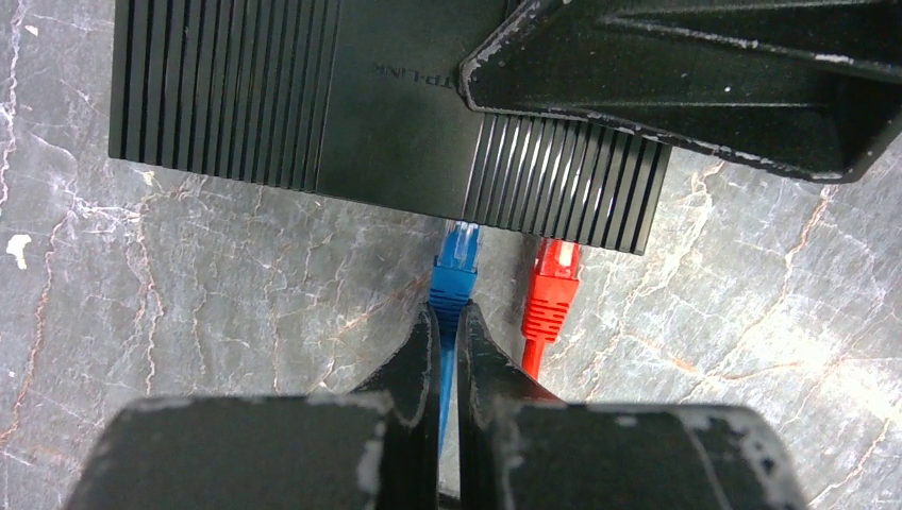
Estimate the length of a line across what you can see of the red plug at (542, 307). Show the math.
Actual size ≈ 1.3 cm
Opposite edges: (527, 303), (566, 314)
Apparent size = √((566 − 527)² + (314 − 303)²) = 41 px
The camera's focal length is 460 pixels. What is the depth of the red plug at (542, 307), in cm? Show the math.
Depth = focal length × actual size / apparent size = 460 × 1.3 / 41 = 14.6 cm
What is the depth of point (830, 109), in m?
0.09
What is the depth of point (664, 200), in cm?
15.0
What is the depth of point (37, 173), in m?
0.14
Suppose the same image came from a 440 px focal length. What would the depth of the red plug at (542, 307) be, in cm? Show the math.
Depth = focal length × actual size / apparent size = 440 × 1.3 / 41 = 14.0 cm
